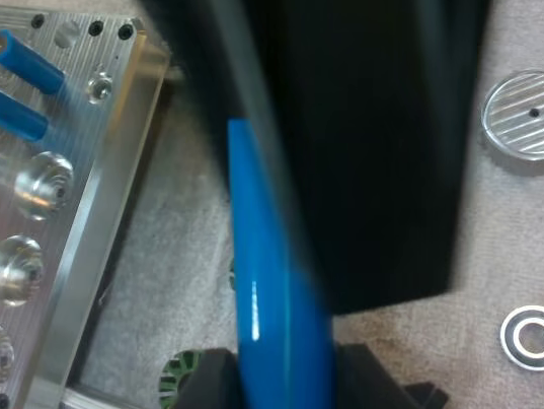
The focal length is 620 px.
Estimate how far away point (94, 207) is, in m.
0.354
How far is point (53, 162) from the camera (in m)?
0.360
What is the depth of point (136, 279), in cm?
38.7
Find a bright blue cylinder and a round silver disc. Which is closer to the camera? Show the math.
Bright blue cylinder: pixel (287, 358), depth ≈ 8.8 cm
Round silver disc: pixel (528, 111), depth ≈ 30.4 cm
Depths: 8.8 < 30.4
Answer: bright blue cylinder
